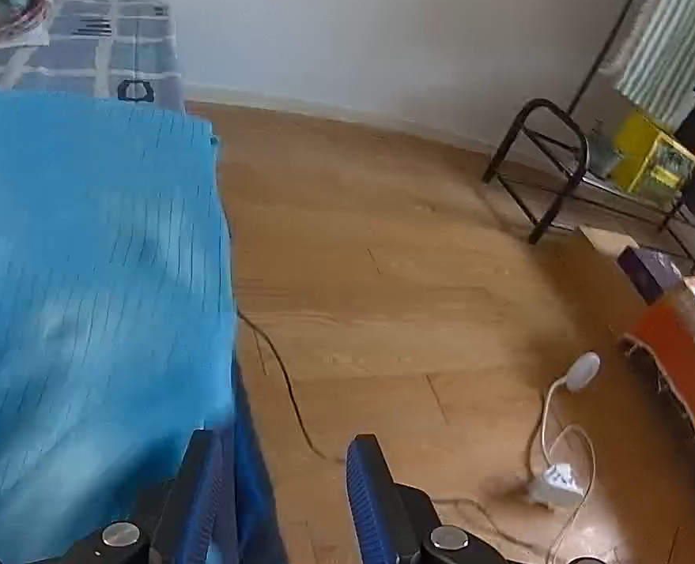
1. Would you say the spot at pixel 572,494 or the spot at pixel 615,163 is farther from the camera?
The spot at pixel 615,163 sits farther back.
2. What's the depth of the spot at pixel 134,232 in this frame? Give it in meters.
Its depth is about 0.17 metres.
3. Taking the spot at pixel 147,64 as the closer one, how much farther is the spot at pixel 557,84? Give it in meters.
I'd say 0.98 metres.
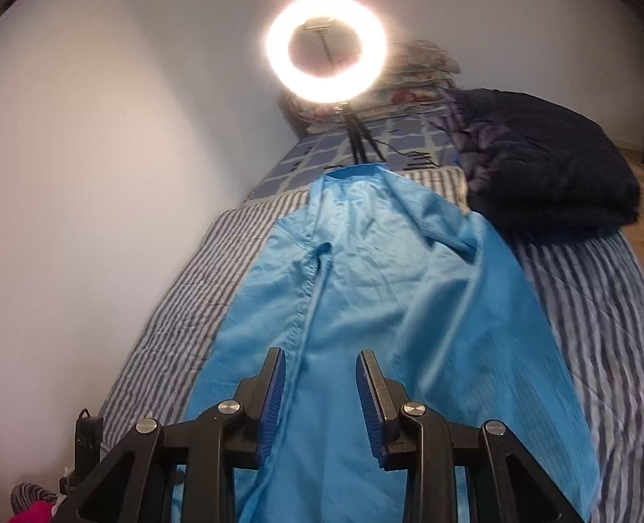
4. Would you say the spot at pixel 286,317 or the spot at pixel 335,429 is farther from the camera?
The spot at pixel 286,317 sits farther back.
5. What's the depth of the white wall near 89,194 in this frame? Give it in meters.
Its depth is about 0.41 metres.
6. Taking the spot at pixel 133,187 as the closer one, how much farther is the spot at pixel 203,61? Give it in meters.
I'd say 0.15 metres.
